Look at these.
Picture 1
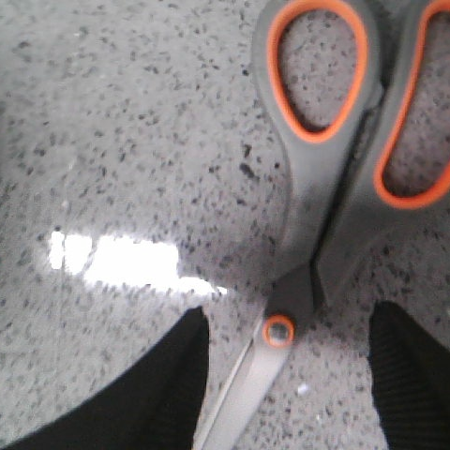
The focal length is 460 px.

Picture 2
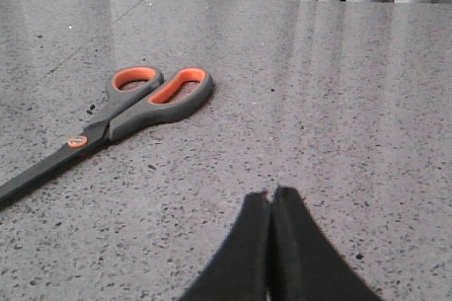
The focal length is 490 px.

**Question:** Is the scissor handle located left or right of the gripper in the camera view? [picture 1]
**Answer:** right

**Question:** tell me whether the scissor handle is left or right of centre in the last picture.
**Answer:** left

